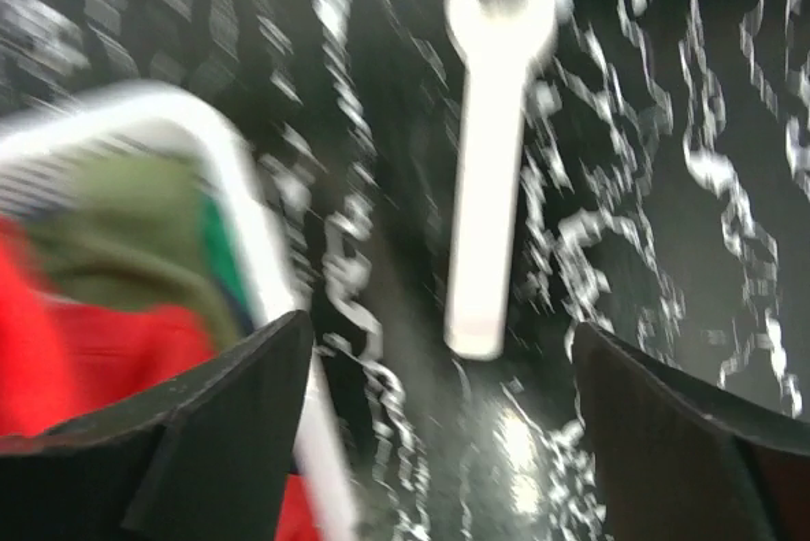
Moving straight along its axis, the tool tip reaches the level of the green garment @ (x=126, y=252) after 8 cm.
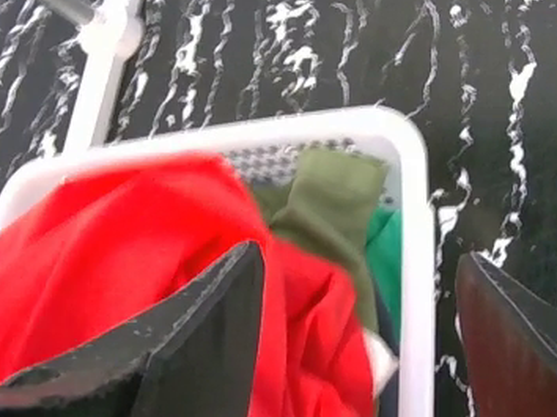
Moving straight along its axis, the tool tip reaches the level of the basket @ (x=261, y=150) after 19 cm.
